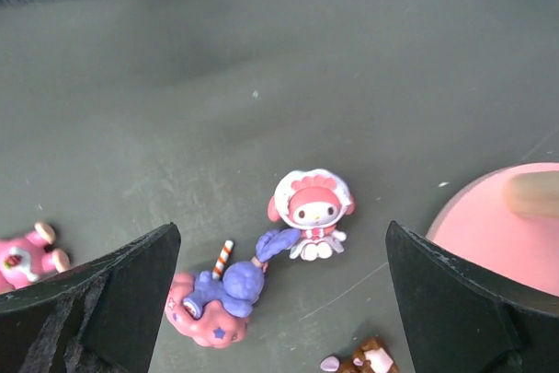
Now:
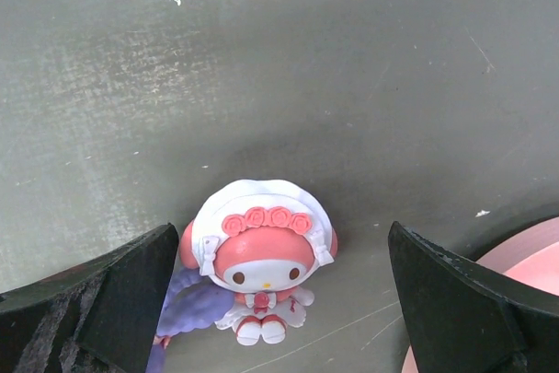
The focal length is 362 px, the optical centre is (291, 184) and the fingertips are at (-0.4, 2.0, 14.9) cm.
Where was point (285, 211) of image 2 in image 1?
[321, 176]
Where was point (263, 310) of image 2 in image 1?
[317, 238]
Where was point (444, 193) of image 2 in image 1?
[415, 174]
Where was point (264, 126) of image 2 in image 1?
[304, 148]
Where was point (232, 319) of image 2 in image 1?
[300, 246]
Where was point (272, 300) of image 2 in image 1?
[321, 232]
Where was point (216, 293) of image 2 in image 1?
[289, 230]
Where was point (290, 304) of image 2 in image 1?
[332, 238]
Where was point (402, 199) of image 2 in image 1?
[390, 180]
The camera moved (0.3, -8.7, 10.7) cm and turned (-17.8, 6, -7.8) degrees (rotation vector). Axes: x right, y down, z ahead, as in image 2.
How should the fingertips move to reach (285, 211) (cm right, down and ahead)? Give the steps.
In image 1: (321, 176)
Lens distortion: small
With the camera's turn undone = (321, 176) rotated by (17.8, -6, 7.8) degrees = (292, 61)
Parallax in y = 61 − 211 = -150 px
Pixels from centre = 61 − 184 = -123 px
Depth = (focal length × move down − pixels from centre × move ahead) ÷ parallax = (362 × (-8.7) − (-123) × 10.7) ÷ (-150) = (-3149.4 − (-1316.1)) ÷ (-150) = -1833.3 ÷ (-150) = 12.2 cm
Right of the camera = (x − centre x) × depth ÷ focal length = (285 − 291) × 12.2 ÷ 362 = -0.2 cm
Down from the camera = (y − centre y) × depth ÷ focal length = (211 − 184) × 12.2 ÷ 362 = 0.9 cm
Offset = (right, down, depth) − fingertips = (-0.2, 0.9, 12.2) − (-0.4, 2.0, 14.9) = (0.2, -1.1, -2.7) cm
Between the fingers? no
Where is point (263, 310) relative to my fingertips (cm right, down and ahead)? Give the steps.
In image 1: (317, 238)
Lens distortion: small
With the camera's turn undone = (317, 238) rotated by (17.8, -6, 7.8) degrees = (279, 125)
Parallax in y = 125 − 310 = -185 px
Pixels from centre = 125 − 184 = -59 px
Depth = (focal length × move down − pixels from centre × move ahead) ÷ parallax = (362 × (-8.7) − (-59) × 10.7) ÷ (-185) = (-3149.4 − (-631.3)) ÷ (-185) = -2518.1 ÷ (-185) = 13.6 cm
Right of the camera = (x − centre x) × depth ÷ focal length = (263 − 291) × 13.6 ÷ 362 = -1.1 cm
Down from the camera = (y − centre y) × depth ÷ focal length = (310 − 184) × 13.6 ÷ 362 = 4.7 cm
Offset = (right, down, depth) − fingertips = (-1.1, 4.7, 13.6) − (-0.4, 2.0, 14.9) = (-0.7, 2.7, -1.3) cm
Between the fingers? maybe
